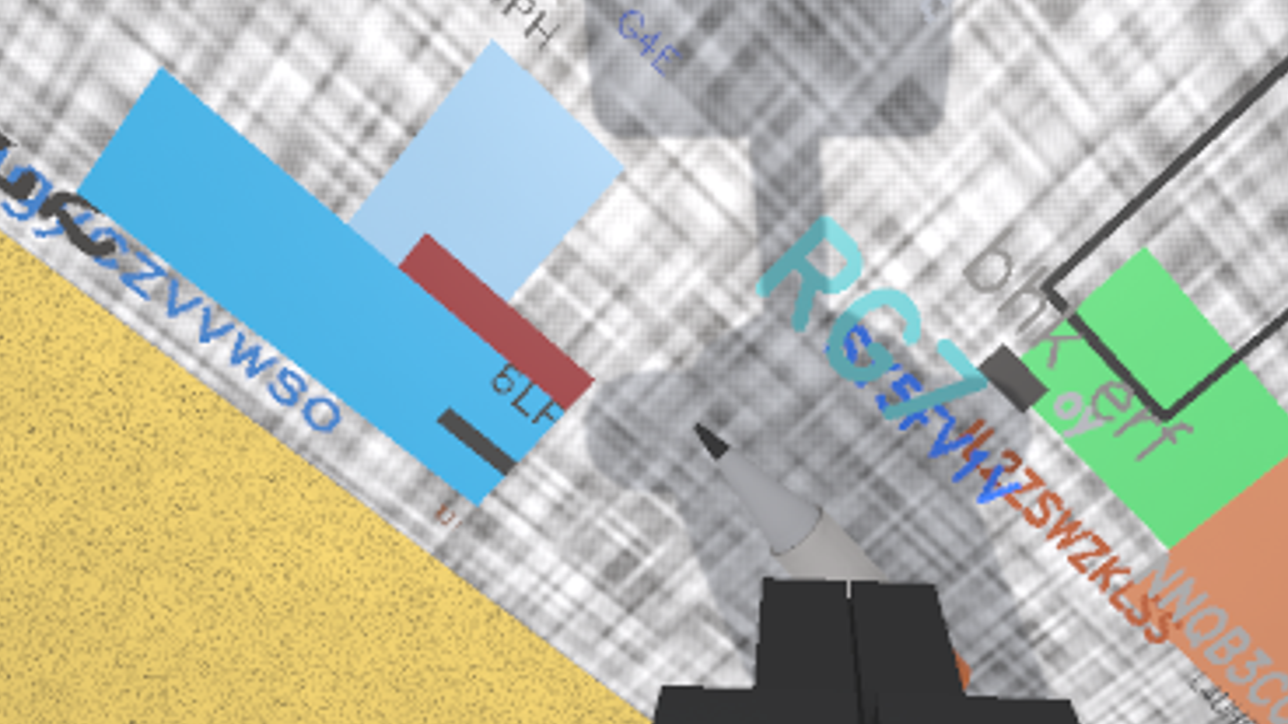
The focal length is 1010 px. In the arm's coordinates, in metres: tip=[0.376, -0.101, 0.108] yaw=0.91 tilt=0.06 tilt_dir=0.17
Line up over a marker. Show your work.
Marker: pixel (796, 526)
Spot straight below the gripper: (809, 402)
Gap right in the image ≈ -0.004 m
Gap up in the image ≈ -0.028 m
Image right, in the arm's axes = (cos(yaw), sin(yaw)) = (cos(0.91), sin(0.91)) = (0.614, 0.790)
Image up, in the arm's axes = (-sin(yaw), cos(yaw)) = (-0.790, 0.614)
Move = gap right × image right + gap up × image up = -0.004 × (0.614, 0.790) + (-0.028) × (-0.790, 0.614) = (0.020, -0.020) m
Target = tip + move = (0.376, -0.101) + (0.020, -0.020) = (0.396, -0.121) m
Distance to move = √(0.020² + (-0.020)²) = 0.028 m
Lined up before the move (within 0.02 m)? 0.028 ≥ 0.02, so no
